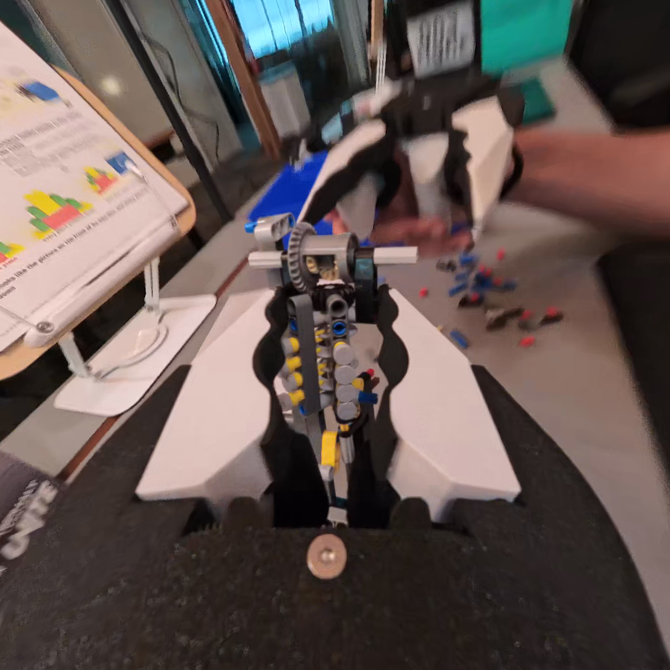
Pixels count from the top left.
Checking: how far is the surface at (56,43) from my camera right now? approx. 124.8 in
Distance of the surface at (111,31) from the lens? approx. 143.0 in
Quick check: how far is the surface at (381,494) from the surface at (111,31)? approx. 219.7 in
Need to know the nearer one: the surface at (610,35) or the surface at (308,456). the surface at (308,456)
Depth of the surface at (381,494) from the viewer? approx. 5.9 in
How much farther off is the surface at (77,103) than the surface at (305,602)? approx. 13.4 in
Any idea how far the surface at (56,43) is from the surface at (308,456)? approx. 199.1 in
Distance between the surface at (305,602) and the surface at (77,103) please approx. 21.9 in
